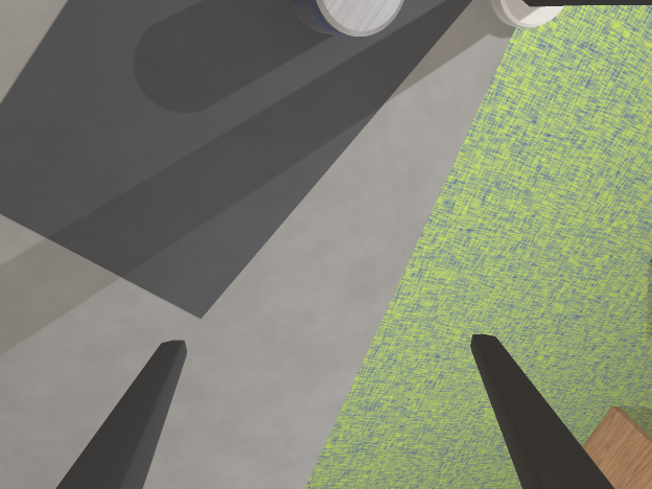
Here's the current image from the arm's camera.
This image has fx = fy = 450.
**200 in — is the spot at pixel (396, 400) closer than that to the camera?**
Yes.

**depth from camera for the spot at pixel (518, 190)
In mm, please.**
1459 mm.

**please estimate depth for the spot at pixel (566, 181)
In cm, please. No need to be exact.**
149 cm.

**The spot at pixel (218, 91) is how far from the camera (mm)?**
443 mm.

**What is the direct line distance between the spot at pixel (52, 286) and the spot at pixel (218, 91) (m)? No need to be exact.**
0.28 m.

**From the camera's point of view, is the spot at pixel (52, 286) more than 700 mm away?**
No.

